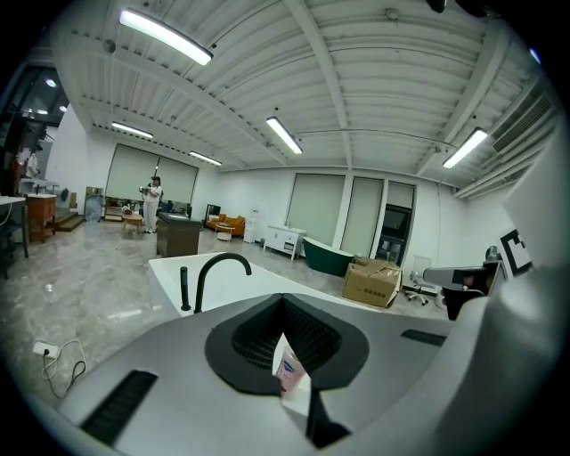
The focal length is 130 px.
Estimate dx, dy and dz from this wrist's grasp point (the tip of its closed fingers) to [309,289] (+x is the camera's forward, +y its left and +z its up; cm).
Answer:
(77.3, -18.7, -35.0)

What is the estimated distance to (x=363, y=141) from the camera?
2.141 meters

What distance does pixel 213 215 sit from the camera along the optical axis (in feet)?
17.268

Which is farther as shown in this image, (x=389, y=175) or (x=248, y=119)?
(x=389, y=175)

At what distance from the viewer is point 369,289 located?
1.711m

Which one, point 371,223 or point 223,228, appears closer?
point 371,223

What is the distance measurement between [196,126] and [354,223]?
472.6cm

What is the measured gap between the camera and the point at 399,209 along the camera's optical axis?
2717 mm

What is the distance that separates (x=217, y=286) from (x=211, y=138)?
13.474ft

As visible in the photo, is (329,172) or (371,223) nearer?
(371,223)

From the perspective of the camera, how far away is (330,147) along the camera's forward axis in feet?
8.959

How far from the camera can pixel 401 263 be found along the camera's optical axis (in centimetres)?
265.4

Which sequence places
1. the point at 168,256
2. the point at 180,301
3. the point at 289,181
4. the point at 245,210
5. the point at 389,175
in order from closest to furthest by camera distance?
the point at 180,301
the point at 168,256
the point at 389,175
the point at 289,181
the point at 245,210

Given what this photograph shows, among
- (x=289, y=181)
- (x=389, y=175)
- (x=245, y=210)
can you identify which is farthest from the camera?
(x=245, y=210)

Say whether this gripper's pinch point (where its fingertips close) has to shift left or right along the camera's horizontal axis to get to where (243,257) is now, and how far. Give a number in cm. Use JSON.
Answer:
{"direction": "left", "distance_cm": 14.7}

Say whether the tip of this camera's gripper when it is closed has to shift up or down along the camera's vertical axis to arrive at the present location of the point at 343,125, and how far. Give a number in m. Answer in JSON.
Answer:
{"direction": "up", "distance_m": 1.756}

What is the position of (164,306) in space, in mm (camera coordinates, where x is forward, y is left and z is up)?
(521, 621, -402)

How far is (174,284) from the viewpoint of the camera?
56.7 centimetres

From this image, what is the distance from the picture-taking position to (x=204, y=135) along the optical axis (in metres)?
2.956

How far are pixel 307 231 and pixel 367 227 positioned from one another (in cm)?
161.2

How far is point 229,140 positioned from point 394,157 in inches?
162.98

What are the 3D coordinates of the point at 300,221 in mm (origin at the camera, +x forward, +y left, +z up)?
(3949, -566, 290)

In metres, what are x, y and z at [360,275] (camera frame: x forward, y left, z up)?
(1.775, -1.166, -0.661)

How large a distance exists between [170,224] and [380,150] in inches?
156.27

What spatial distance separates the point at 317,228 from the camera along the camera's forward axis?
3.698 m

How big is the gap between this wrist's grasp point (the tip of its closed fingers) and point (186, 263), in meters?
1.026

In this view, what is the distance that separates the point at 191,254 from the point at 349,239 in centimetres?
347.2
